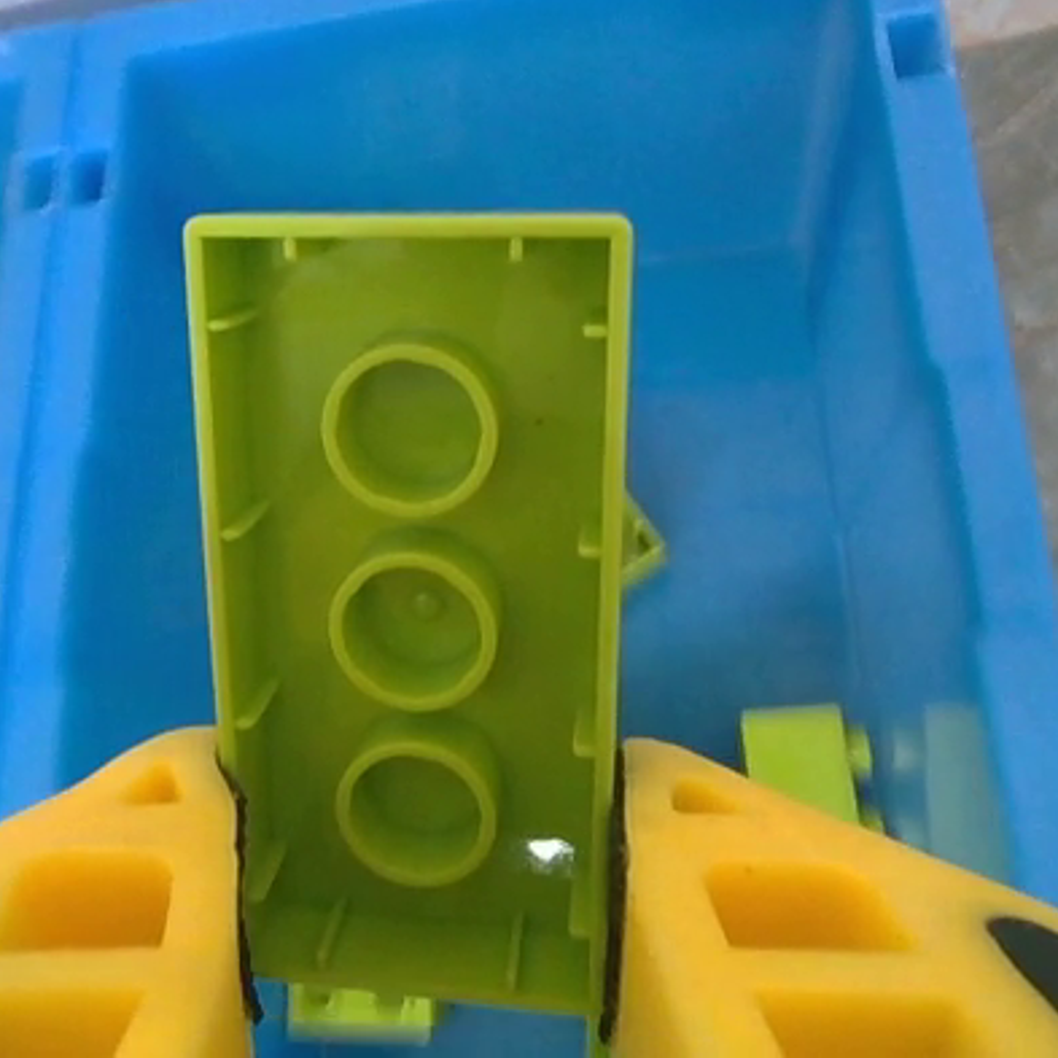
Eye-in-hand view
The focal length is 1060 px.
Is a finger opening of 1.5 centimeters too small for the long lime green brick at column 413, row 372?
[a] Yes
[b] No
a
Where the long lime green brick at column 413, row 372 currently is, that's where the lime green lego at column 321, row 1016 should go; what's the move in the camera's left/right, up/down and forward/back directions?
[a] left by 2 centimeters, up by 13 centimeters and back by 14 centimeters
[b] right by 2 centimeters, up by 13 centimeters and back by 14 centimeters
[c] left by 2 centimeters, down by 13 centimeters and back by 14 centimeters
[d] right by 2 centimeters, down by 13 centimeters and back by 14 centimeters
b
